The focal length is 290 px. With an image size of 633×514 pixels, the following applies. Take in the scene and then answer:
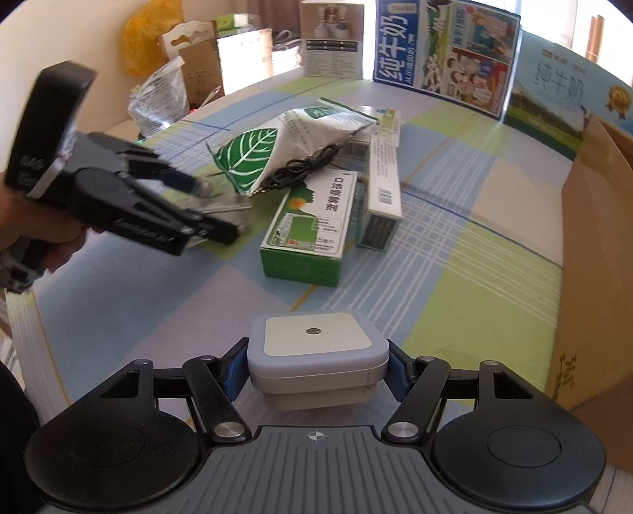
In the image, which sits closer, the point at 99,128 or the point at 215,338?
the point at 215,338

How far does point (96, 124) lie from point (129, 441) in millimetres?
1813

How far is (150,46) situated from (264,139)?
143.5 cm

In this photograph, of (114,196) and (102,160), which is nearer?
(114,196)

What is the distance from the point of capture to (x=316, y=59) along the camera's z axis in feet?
1.686

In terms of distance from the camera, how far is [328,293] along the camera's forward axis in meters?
0.210

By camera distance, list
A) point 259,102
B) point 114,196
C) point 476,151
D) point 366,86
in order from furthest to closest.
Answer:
point 366,86 → point 259,102 → point 476,151 → point 114,196

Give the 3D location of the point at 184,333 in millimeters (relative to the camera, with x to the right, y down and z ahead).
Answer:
(-92, 42, 190)

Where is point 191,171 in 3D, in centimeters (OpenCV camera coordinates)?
(-15.1, -12.4, 32.3)

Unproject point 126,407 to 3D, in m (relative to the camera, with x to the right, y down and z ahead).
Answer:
(-0.047, 0.033, 0.057)

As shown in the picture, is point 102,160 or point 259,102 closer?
point 102,160

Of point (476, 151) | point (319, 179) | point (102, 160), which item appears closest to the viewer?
point (102, 160)

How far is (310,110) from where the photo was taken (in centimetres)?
27.3

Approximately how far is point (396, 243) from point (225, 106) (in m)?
0.420

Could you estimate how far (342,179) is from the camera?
250 mm

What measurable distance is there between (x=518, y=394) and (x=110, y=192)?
0.214 meters

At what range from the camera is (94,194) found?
5.07 inches

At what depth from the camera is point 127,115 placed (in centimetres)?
126.3

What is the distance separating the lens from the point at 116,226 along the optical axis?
14.0cm

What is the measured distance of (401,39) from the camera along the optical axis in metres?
0.418

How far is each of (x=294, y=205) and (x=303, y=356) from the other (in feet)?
0.481

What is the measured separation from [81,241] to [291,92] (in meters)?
0.471

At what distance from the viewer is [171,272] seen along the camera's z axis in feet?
0.738
